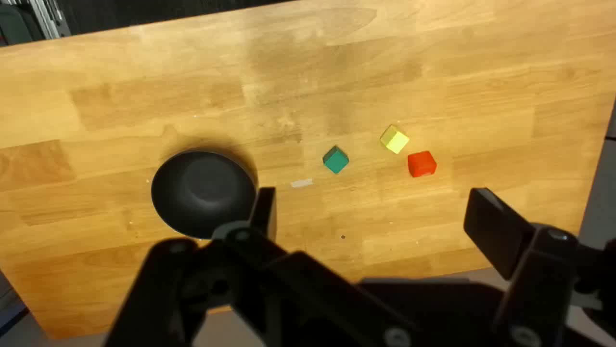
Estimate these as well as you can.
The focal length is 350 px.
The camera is 57.7 centimetres above the work surface.
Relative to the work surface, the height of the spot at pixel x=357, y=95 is 0.0 centimetres.
